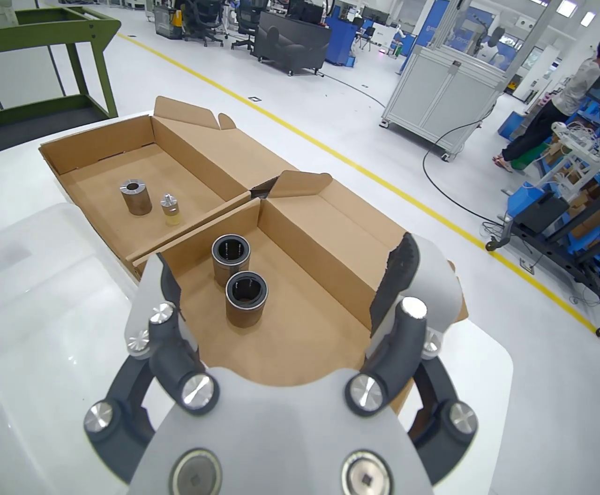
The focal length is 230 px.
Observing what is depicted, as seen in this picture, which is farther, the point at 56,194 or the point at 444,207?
the point at 444,207

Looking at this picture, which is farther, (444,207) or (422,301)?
(444,207)

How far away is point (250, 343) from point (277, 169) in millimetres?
411

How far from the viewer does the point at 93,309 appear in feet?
0.953

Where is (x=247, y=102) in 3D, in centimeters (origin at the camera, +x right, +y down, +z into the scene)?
(-46.1, -139.1, 225.6)

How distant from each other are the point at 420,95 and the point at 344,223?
8.761 feet

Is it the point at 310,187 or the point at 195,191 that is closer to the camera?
the point at 195,191

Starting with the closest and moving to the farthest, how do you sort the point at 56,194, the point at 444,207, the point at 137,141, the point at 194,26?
the point at 56,194 < the point at 137,141 < the point at 444,207 < the point at 194,26

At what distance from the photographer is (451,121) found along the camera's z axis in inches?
88.32

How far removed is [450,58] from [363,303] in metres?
2.872

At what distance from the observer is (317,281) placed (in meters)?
0.382

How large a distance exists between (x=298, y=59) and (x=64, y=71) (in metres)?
2.828

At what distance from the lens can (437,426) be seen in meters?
0.061

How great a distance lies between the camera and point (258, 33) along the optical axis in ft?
10.784

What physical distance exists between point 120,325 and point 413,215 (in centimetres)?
178.3

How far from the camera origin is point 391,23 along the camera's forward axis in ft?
18.839

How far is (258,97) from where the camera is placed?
2421mm

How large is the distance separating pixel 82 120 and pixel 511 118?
5.659 meters

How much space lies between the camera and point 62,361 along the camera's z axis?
0.248 meters

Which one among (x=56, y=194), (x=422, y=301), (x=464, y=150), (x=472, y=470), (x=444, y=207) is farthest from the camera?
(x=464, y=150)

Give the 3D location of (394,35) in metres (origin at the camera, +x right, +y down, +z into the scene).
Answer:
(2.773, -5.519, 5.678)

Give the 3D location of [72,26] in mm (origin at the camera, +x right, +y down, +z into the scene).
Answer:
(-607, -587, 534)

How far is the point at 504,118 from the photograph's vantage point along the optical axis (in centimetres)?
449.7
